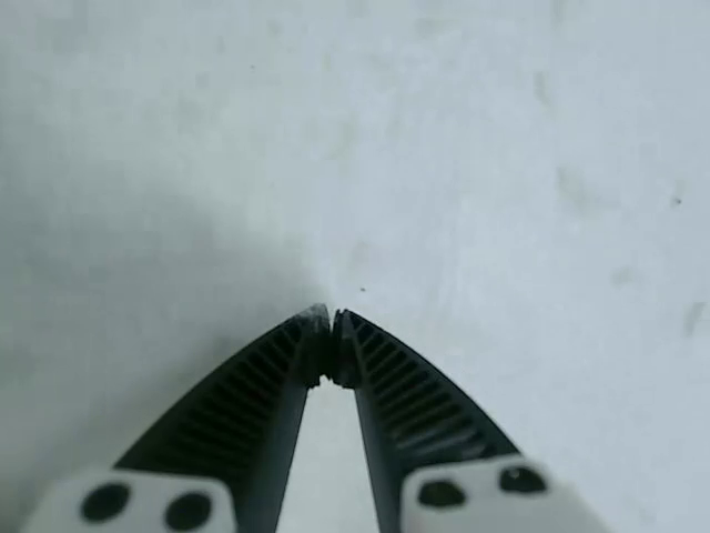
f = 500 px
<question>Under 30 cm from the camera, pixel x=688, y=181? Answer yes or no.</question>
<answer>yes</answer>
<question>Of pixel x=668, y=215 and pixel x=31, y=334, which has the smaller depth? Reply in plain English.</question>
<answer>It looks like pixel x=31, y=334 is nearer.</answer>
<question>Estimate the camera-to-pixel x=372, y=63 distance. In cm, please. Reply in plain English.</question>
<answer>Its depth is about 15.4 cm.</answer>
